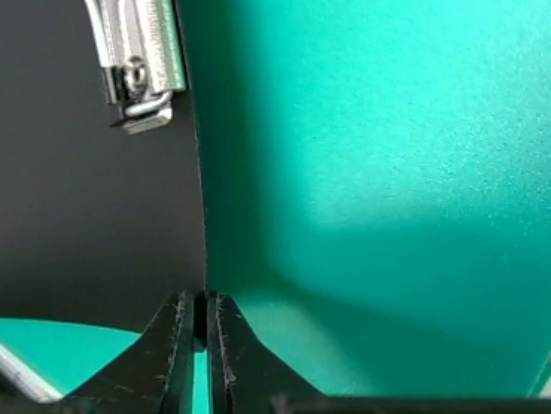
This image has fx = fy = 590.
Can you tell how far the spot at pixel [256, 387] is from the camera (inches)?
3.3 in.
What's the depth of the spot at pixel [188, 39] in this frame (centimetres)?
16.4 cm.
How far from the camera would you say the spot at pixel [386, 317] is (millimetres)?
153 mm.
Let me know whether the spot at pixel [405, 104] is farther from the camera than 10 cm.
Yes.
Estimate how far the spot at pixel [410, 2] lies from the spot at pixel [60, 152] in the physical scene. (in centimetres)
12.3 cm.
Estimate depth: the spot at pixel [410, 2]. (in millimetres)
137 mm.
